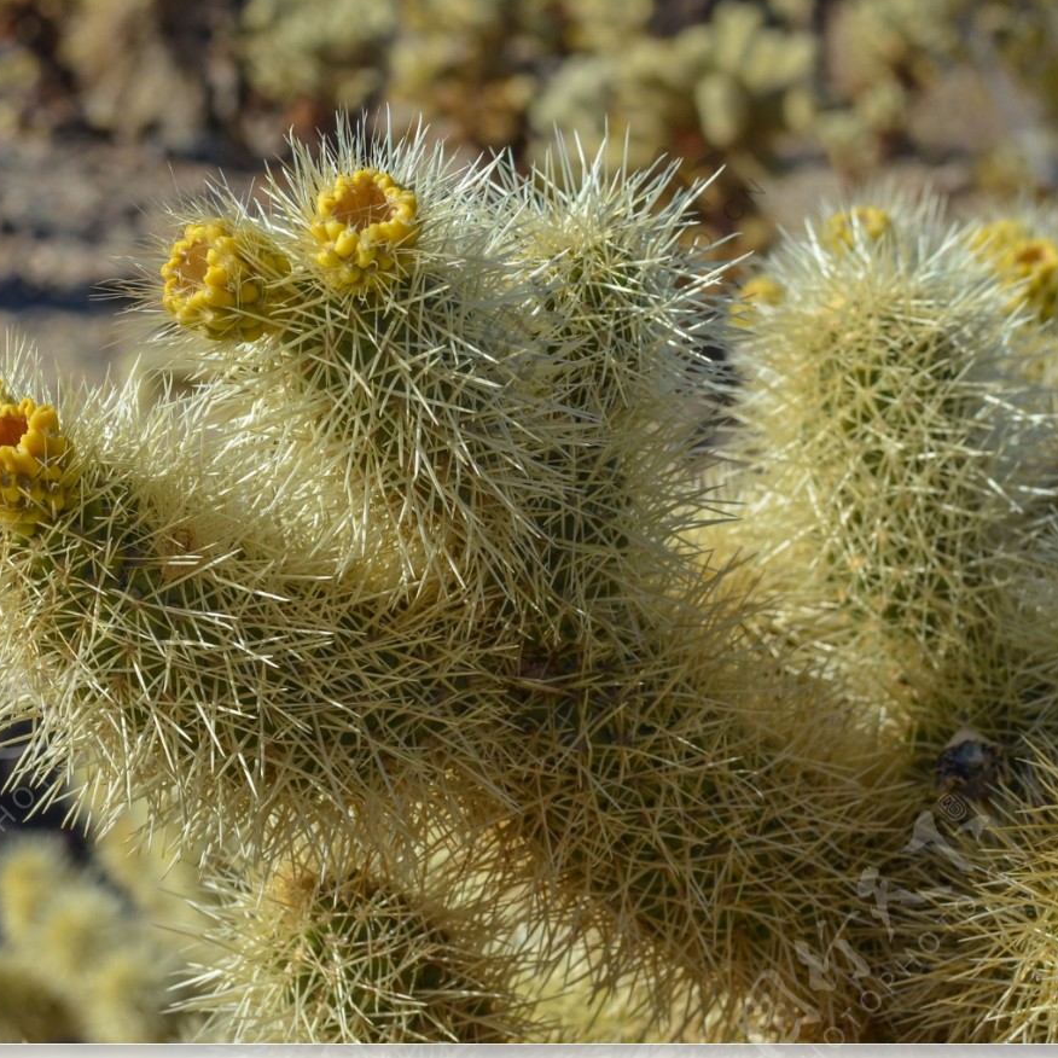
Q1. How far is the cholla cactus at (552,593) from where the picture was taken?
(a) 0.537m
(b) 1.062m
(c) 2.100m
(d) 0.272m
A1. (a) 0.537m

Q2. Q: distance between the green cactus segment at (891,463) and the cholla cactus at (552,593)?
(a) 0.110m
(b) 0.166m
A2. (a) 0.110m

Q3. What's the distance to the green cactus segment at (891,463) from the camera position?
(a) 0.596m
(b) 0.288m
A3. (a) 0.596m

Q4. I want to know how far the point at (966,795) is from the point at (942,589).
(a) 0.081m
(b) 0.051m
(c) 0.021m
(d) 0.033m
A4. (b) 0.051m

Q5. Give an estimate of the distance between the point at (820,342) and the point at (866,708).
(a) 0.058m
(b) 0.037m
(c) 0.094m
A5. (c) 0.094m

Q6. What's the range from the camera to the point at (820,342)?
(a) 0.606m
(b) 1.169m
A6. (a) 0.606m

